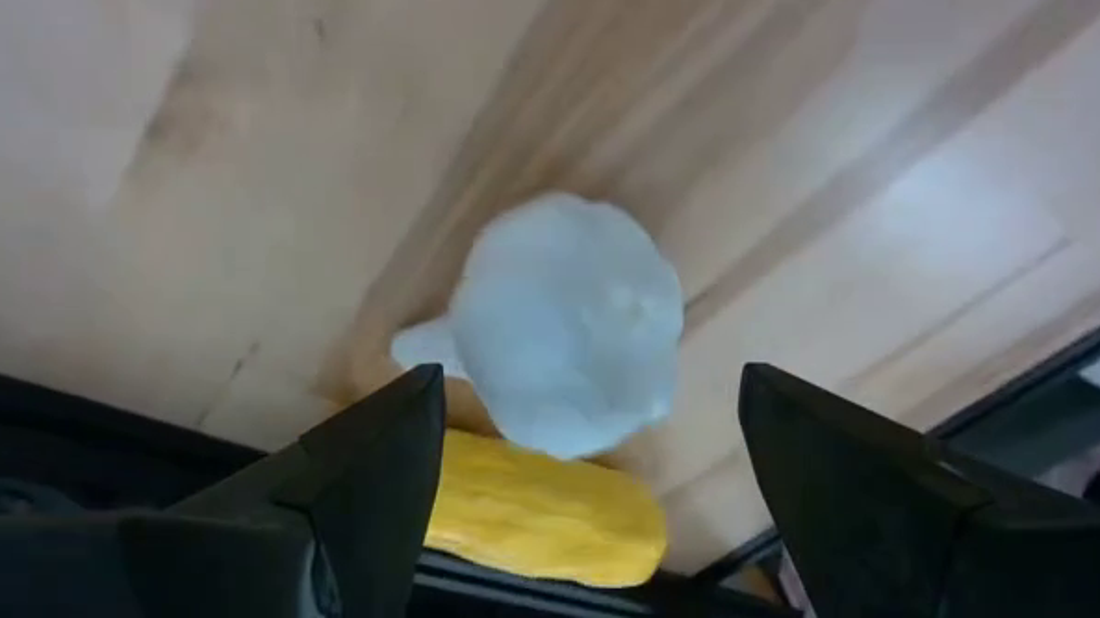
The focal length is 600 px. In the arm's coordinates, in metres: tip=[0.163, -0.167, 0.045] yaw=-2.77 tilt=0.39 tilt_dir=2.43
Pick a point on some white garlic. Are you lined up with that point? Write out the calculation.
White garlic: at (570, 351)
Going straight down, the gripper lands at: (576, 344)
Error right in the picture ≈ -0.001 m
Error up in the picture ≈ -0.002 m
Picture right, in the arm's axes = (cos(yaw), sin(yaw)) = (cos(-2.77), sin(-2.77)) = (-0.932, -0.363)
Picture up, in the arm's axes = (-sin(yaw), cos(yaw)) = (0.363, -0.932)
Move = error right · picture right + error up · picture up = -0.001 · (-0.932, -0.363) + (-0.002) · (0.363, -0.932) = (0.000, 0.002) m
New position = tip + move = (0.163, -0.167) + (0.000, 0.002) = (0.163, -0.165) m
Length of the move = √(0.000² + 0.002²) = 0.002 m
Lined up (within 0.02 m)? 0.002 < 0.02, so yes
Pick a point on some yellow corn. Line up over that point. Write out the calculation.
Yellow corn: at (533, 505)
Going straight down, the gripper lands at: (576, 344)
Error right in the picture ≈ -0.007 m
Error up in the picture ≈ -0.080 m
Picture right, in the arm's axes = (cos(yaw), sin(yaw)) = (cos(-2.77), sin(-2.77)) = (-0.932, -0.363)
Picture up, in the arm's axes = (-sin(yaw), cos(yaw)) = (0.363, -0.932)
Move = error right · picture right + error up · picture up = -0.007 · (-0.932, -0.363) + (-0.080) · (0.363, -0.932) = (-0.023, 0.077) m
New position = tip + move = (0.163, -0.167) + (-0.023, 0.077) = (0.140, -0.090) m
Length of the move = √((-0.023)² + 0.077²) = 0.080 m
Lined up before moving (within 0.02 m)? 0.080 ≥ 0.02, so no
